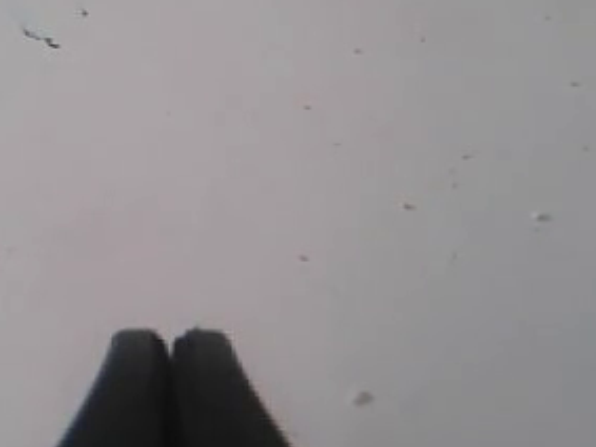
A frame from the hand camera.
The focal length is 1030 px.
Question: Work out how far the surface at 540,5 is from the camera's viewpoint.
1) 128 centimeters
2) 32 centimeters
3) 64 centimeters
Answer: 2)

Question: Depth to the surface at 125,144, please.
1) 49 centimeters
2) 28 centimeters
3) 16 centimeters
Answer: 2)

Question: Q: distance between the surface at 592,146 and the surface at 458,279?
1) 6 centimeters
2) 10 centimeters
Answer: 1)

